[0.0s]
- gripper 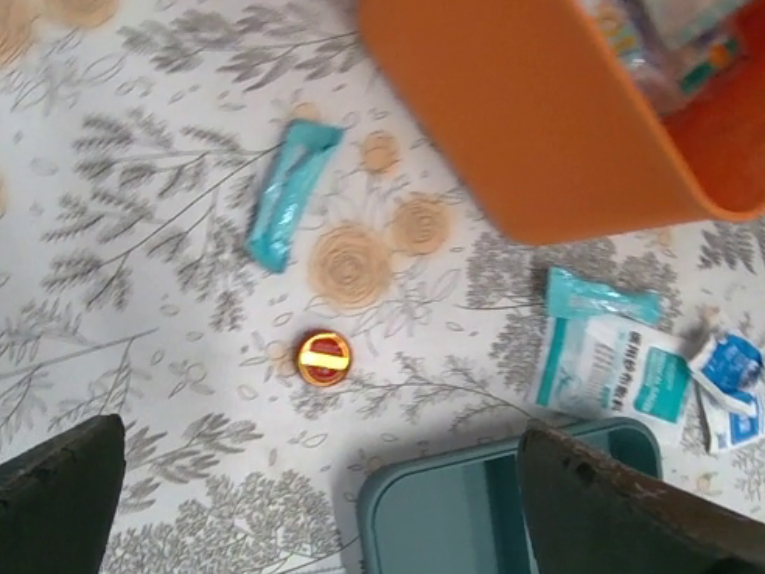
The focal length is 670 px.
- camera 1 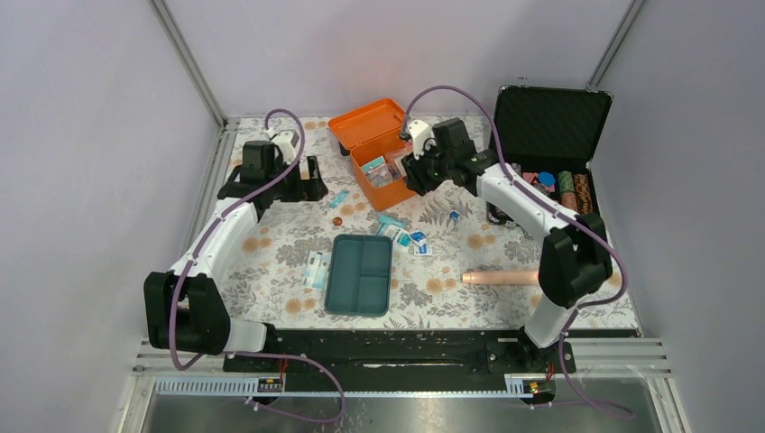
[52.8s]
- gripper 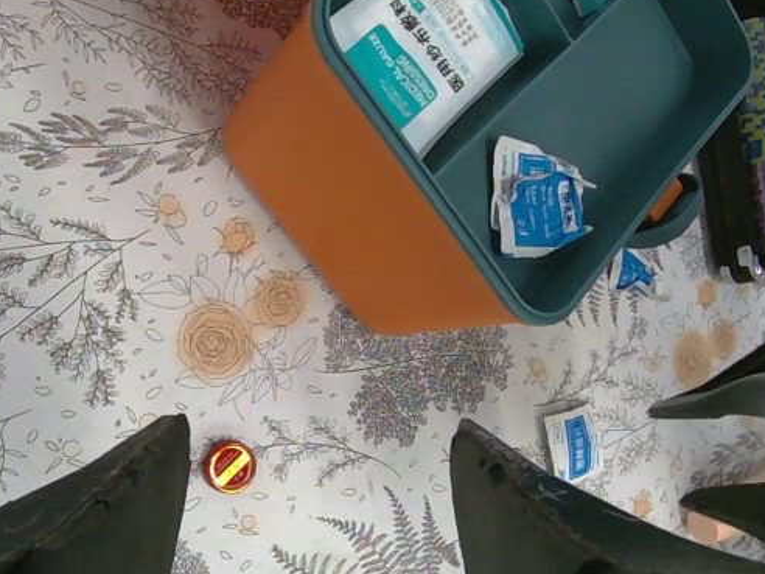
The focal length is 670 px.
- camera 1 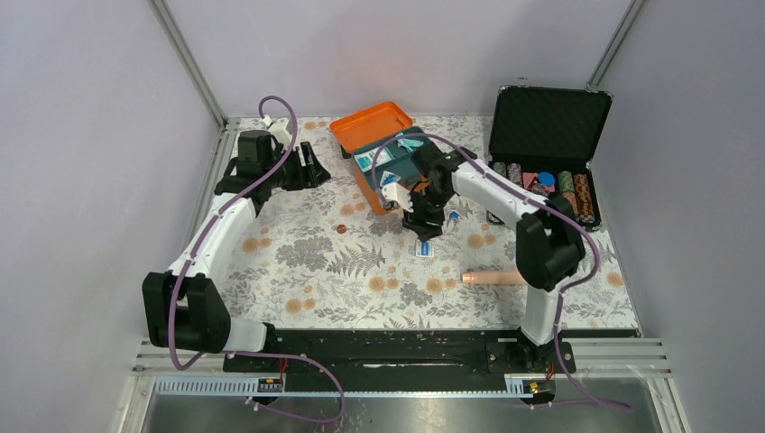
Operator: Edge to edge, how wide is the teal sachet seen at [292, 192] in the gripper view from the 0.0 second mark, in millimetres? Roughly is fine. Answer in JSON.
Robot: {"result_mm": 22}
